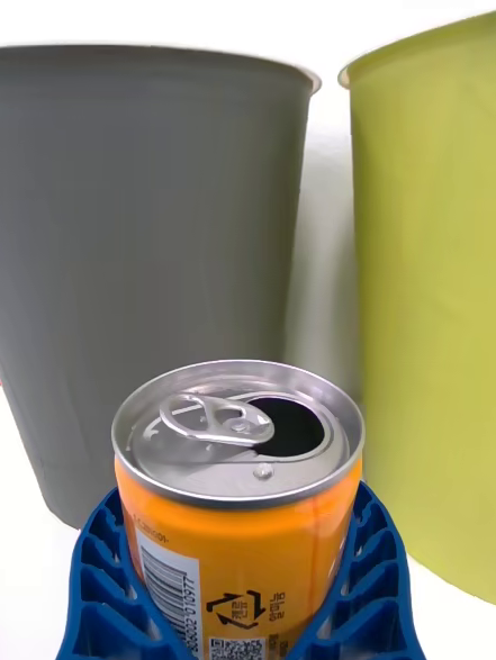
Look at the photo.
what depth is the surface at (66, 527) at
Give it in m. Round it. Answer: Around 0.25 m.
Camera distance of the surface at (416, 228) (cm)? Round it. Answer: Depth: 17 cm.
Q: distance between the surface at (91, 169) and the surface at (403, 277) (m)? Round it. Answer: That's roughly 0.13 m.
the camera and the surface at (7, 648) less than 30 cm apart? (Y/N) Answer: Y
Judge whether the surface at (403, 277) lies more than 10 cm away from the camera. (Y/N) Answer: Y
